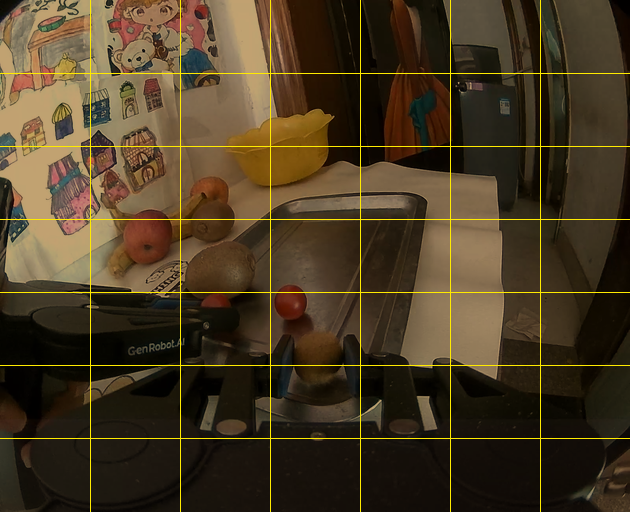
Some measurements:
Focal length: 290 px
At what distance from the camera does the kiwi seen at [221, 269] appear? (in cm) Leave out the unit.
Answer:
22.6
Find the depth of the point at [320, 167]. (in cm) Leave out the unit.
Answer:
52.5
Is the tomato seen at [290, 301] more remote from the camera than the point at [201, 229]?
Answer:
No.
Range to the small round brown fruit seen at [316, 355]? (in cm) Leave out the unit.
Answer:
12.7
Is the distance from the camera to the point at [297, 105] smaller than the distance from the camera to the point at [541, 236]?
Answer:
Yes.
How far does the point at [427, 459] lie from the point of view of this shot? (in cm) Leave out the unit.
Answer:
4.5
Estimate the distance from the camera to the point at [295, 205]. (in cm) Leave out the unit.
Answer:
40.3
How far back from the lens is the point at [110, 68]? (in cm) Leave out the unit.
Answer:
29.2
